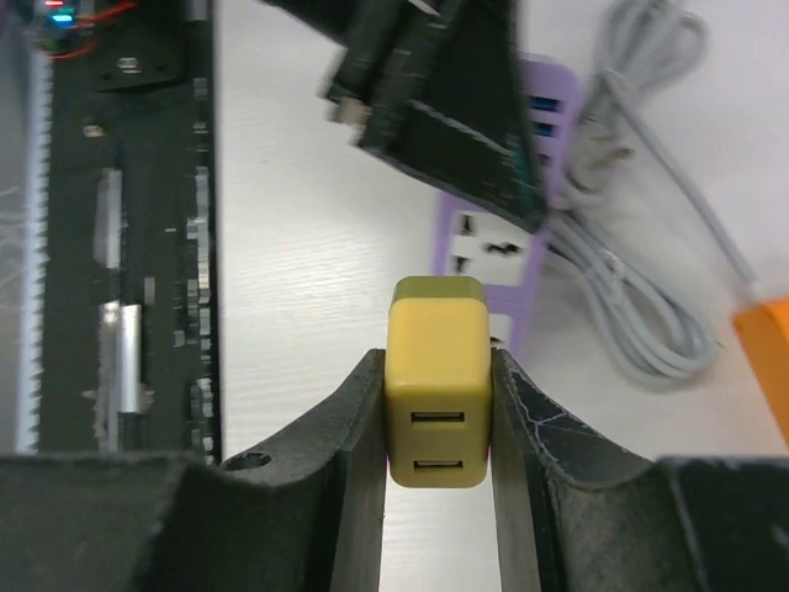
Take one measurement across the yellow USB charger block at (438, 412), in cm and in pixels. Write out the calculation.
Actual size ~ 5.5 cm
Edges: (438, 276), (438, 487)
Apparent size = 487 - 276 = 211 px
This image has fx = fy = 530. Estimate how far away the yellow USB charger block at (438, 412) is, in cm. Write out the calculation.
Depth = focal length * actual size / apparent size = 530 * 5.5 / 211 = 13.8 cm
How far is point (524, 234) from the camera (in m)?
0.228
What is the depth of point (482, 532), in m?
0.305
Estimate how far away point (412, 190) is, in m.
0.349
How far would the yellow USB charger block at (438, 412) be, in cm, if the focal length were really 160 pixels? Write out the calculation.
Depth = focal length * actual size / apparent size = 160 * 5.5 / 211 = 4.2 cm
